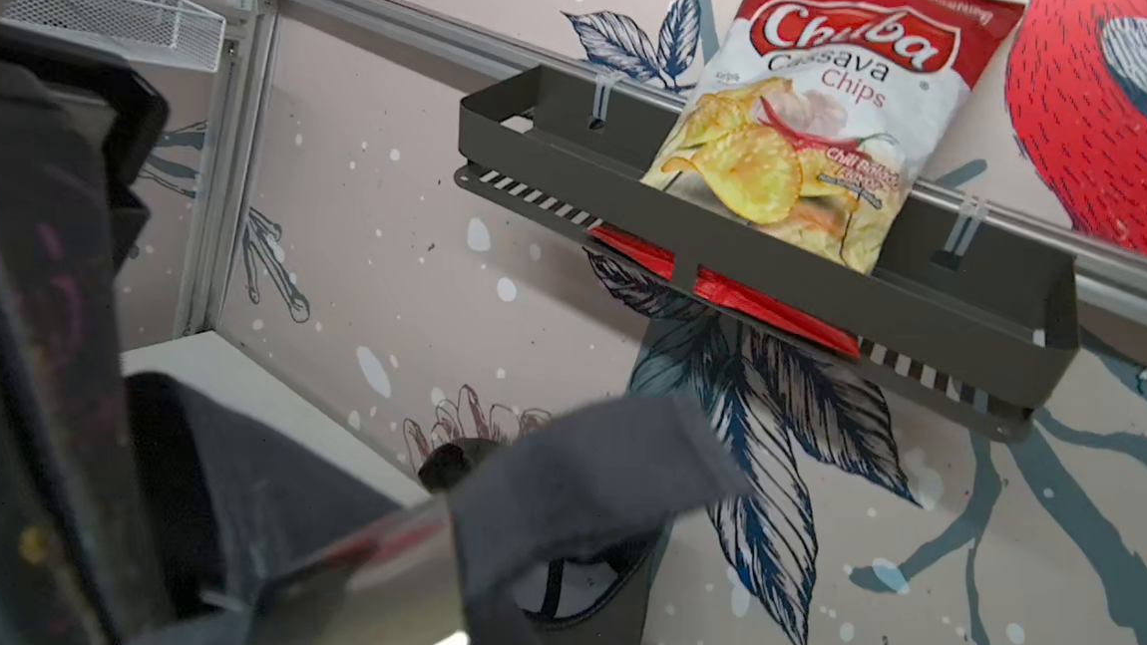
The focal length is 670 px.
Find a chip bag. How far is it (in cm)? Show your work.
Pixel: (847, 66)
Opposite edges: (726, 37), (934, 148)
Size in pixels = sqrt((934 - 726)**2 + (148 - 37)**2) = 236 px
Physical size ~ 16.1 cm
Distance = focal length * physical size / size in pixels = 670 * 16.1 / 236 = 45.7 cm
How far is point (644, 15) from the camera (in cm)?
60.7
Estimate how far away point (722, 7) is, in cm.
57.5
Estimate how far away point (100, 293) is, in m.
0.080
